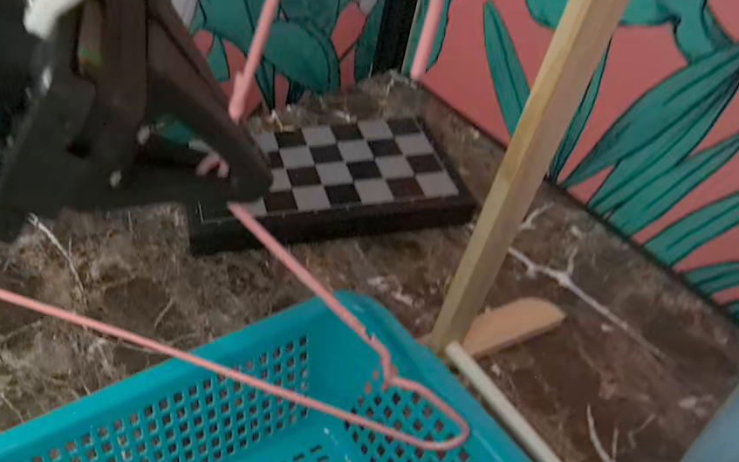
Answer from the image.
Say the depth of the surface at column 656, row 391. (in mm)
543 millimeters.

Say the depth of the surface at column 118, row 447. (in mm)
333 millimeters.

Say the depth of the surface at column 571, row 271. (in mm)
627 millimeters.

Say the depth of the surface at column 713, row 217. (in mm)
652 millimeters.

